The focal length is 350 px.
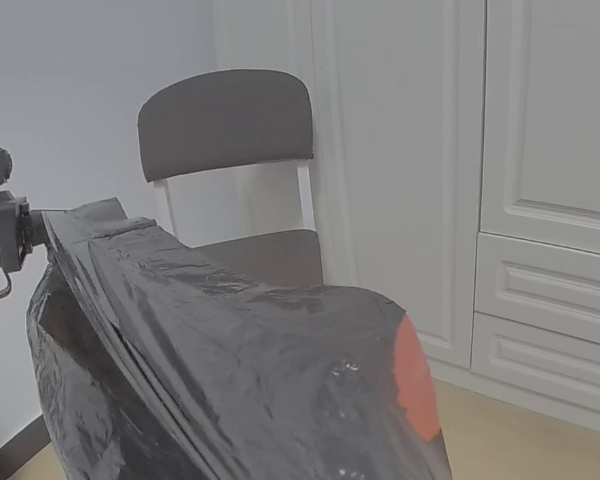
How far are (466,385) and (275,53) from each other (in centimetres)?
97.3

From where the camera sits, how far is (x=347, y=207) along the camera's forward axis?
877 millimetres

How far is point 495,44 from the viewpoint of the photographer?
0.518m

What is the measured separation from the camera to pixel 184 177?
1298mm

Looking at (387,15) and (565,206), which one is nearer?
(565,206)

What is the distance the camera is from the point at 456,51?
57.4 centimetres

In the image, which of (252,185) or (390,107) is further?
(252,185)

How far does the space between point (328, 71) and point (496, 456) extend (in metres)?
0.930

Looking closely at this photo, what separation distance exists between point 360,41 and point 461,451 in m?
0.903

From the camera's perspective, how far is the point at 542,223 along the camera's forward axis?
0.533 metres

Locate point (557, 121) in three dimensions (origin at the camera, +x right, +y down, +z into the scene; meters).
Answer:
(0.391, -0.221, 0.474)

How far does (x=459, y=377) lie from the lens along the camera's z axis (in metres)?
0.788

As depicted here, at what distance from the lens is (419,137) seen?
26.77 inches

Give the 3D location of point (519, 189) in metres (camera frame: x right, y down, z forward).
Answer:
(0.375, -0.109, 0.553)

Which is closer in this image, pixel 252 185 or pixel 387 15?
pixel 387 15

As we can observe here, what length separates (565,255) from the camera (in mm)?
508

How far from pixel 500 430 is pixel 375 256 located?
0.523 metres

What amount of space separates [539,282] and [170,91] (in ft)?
2.861

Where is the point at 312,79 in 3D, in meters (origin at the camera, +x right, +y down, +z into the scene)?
(0.011, -0.370, 0.837)

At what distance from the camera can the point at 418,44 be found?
0.624 meters

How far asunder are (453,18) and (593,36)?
0.793 feet
